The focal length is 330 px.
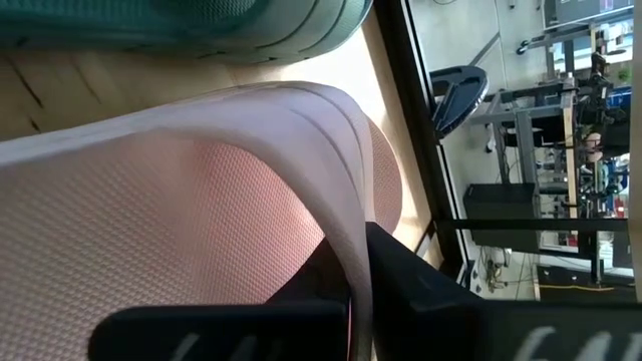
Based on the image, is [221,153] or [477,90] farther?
[477,90]

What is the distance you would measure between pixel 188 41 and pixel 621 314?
0.389ft

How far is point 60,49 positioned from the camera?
9.6cm

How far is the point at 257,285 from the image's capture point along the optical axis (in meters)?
0.140

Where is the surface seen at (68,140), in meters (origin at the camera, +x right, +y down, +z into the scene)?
(-0.074, -0.012, 0.092)

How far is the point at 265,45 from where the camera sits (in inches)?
4.60

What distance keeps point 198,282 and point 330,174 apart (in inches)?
3.07

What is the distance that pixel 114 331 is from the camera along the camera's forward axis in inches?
1.36

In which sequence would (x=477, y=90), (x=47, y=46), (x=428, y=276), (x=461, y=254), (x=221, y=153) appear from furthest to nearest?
(x=461, y=254) > (x=477, y=90) > (x=221, y=153) > (x=47, y=46) > (x=428, y=276)

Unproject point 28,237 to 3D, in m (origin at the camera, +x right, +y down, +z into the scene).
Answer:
(-0.081, 0.015, 0.087)

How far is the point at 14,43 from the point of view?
8.7cm

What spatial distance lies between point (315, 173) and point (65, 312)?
86 mm

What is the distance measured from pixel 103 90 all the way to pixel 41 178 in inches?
1.39

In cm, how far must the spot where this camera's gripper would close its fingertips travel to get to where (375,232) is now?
1.5

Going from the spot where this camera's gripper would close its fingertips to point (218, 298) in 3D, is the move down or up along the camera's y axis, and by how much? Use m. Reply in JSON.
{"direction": "down", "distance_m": 0.029}

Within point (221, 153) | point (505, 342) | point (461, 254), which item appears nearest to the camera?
point (505, 342)

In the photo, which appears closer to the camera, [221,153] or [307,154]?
[307,154]

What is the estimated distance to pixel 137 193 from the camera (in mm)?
107

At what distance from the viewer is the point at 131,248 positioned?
0.108 metres

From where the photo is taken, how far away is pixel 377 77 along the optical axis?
0.798ft

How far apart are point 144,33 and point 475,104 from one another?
26.0 cm

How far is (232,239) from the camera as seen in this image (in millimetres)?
134

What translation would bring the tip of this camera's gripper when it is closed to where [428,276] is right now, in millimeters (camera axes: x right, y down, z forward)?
(12, 2, -39)

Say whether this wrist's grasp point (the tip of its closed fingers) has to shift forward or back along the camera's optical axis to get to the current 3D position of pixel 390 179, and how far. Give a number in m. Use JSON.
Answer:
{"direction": "forward", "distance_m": 0.058}

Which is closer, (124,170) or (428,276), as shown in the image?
(428,276)

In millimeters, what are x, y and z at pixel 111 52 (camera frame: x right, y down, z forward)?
(-72, -44, 108)
